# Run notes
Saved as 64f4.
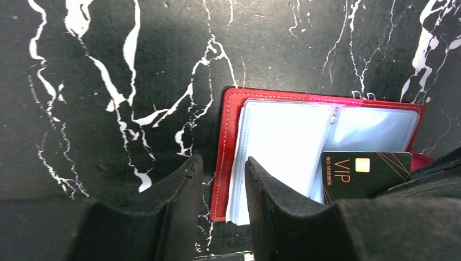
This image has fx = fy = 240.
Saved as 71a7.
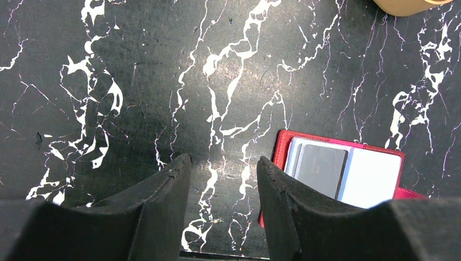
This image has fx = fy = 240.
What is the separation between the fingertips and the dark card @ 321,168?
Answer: It measures 13.5 centimetres.
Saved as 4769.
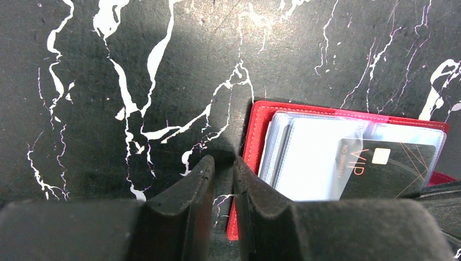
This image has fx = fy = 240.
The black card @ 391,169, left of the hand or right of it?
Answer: That's right.
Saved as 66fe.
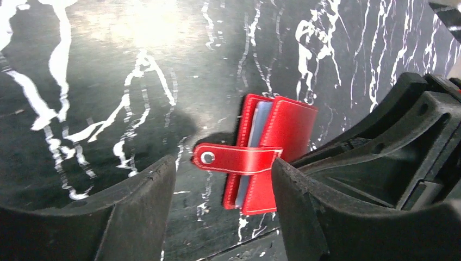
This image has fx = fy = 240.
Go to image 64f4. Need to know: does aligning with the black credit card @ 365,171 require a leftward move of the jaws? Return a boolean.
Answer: False
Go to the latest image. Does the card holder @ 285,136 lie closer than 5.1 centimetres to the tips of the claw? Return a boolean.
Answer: False
